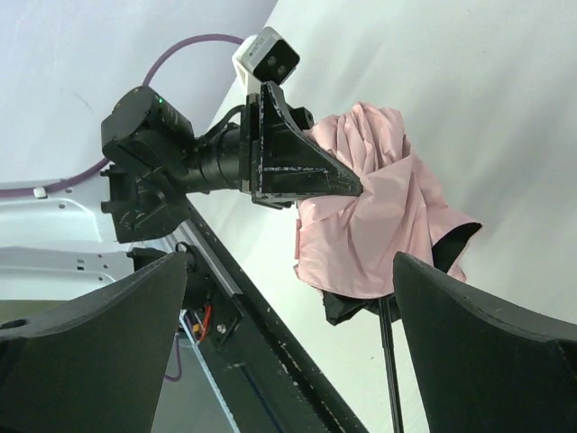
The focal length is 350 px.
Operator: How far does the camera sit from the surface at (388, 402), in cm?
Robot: 37.7 centimetres
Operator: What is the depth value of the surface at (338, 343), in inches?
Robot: 17.1 inches
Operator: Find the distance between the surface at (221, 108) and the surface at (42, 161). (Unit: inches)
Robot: 13.8 inches
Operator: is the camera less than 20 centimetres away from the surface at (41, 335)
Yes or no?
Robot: yes
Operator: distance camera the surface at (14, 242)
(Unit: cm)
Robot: 34.2 centimetres
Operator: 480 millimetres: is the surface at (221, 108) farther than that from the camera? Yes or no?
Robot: yes
